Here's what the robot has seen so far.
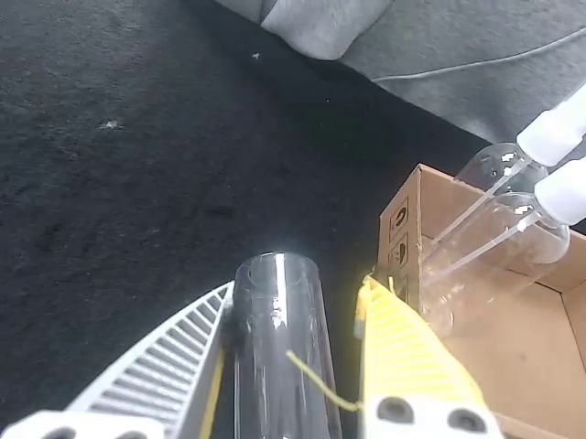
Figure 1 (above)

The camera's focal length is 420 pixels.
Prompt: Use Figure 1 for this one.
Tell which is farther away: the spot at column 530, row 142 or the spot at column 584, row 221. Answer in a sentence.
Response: Between the spot at column 530, row 142 and the spot at column 584, row 221, the more distant from the lens is the spot at column 584, row 221.

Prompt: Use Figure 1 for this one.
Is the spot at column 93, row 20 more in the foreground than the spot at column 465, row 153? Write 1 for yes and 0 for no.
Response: 1

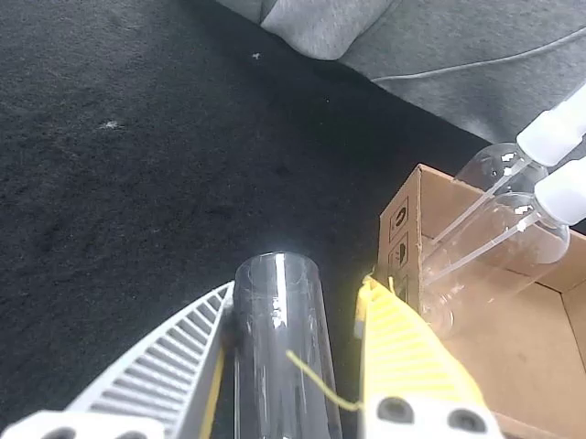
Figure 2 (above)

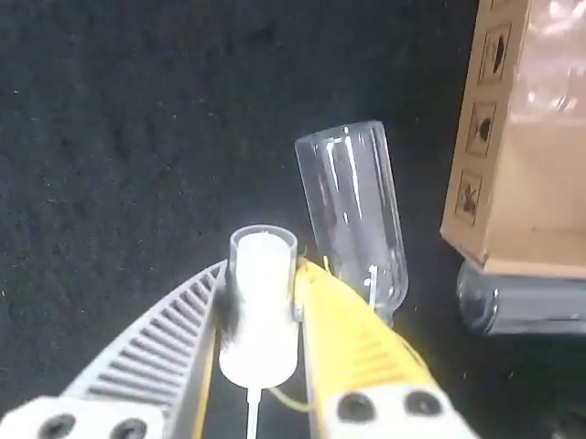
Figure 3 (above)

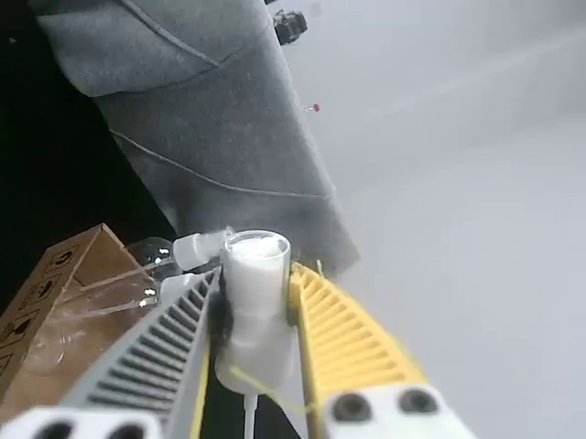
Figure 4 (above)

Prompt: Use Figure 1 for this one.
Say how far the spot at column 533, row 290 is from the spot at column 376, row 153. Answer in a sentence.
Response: The distance from the spot at column 533, row 290 to the spot at column 376, row 153 is 6.3 inches.

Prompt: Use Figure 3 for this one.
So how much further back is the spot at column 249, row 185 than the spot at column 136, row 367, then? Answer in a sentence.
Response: The range offset of the spot at column 249, row 185 beyond the spot at column 136, row 367 is 5.9 inches.

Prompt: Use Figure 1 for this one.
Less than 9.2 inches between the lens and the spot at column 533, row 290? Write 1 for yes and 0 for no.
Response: 0

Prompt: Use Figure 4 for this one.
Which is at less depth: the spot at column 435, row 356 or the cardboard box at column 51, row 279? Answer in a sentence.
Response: Comparing the spot at column 435, row 356 and the cardboard box at column 51, row 279, the smaller distance from the camera belongs to the cardboard box at column 51, row 279.

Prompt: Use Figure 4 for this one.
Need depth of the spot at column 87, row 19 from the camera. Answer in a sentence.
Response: The z-distance from the camera to the spot at column 87, row 19 is 15.1 inches.

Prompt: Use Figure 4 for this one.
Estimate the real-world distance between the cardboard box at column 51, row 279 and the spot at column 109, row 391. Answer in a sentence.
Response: The cardboard box at column 51, row 279 and the spot at column 109, row 391 are 9.1 inches apart.

